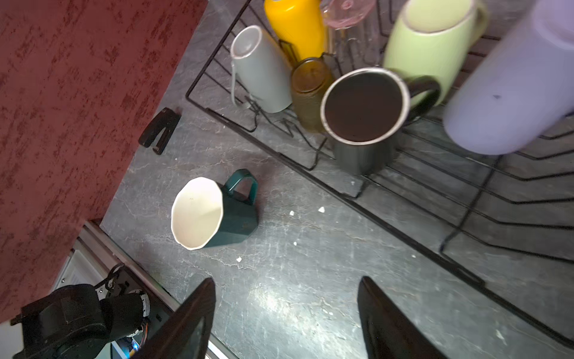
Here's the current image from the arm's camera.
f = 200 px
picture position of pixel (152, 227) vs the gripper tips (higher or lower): higher
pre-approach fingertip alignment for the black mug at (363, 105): right: 7.7 cm and up: 5.8 cm
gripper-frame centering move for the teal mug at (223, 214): left: 7.2 cm and down: 5.5 cm
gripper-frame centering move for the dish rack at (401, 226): right: 15.2 cm and down: 8.5 cm
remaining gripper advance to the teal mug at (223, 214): 12.9 cm
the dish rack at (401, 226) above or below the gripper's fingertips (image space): above
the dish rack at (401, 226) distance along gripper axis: 14.6 cm
